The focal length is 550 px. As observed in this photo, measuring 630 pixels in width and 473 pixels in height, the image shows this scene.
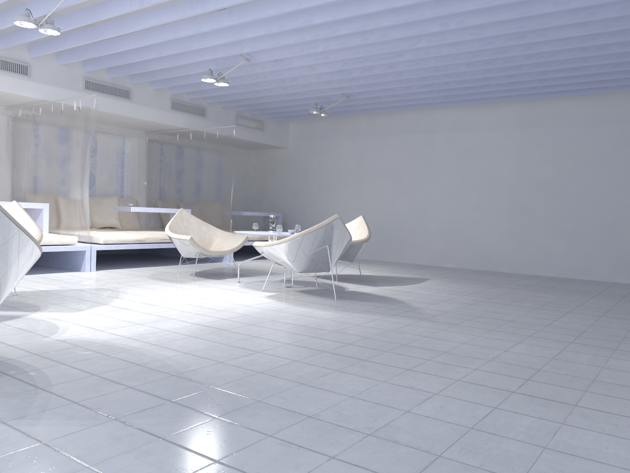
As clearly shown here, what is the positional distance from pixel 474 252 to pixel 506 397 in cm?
636

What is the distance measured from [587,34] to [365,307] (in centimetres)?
317

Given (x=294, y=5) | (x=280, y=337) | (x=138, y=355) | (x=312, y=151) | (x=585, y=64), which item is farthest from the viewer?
(x=312, y=151)

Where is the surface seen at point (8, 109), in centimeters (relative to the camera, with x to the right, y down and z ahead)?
(-406, -168, 723)

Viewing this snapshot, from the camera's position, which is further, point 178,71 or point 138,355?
point 178,71

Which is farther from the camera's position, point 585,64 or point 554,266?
point 554,266

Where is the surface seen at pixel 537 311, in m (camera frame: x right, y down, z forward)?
(1.89, 0.63, 4.63)

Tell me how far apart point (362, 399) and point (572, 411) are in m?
0.84

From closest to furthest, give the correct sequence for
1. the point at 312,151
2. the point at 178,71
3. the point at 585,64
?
the point at 585,64 < the point at 178,71 < the point at 312,151

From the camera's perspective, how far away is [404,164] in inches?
359

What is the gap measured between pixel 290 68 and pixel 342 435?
5718 millimetres

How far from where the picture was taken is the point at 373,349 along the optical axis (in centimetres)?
306

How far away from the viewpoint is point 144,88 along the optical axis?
7.77m

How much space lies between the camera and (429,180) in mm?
8865

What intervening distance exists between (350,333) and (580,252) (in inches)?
212

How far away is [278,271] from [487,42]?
3558mm

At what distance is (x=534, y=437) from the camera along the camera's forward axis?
1.89 meters

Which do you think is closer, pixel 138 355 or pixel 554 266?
pixel 138 355

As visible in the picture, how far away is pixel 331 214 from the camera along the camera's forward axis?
9.96 meters

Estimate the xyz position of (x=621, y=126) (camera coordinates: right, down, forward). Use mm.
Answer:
(4085, -1466, 7282)

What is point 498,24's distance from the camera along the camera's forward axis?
16.4ft

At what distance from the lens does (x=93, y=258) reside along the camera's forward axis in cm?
612

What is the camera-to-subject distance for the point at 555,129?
775cm
